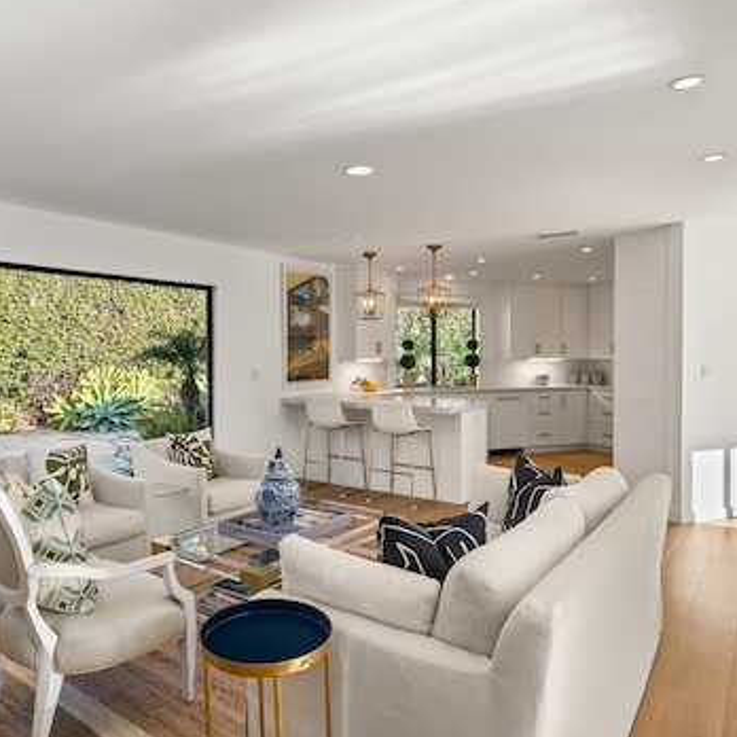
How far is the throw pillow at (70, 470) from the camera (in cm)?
383.0
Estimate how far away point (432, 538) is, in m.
1.967
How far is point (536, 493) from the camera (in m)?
2.785
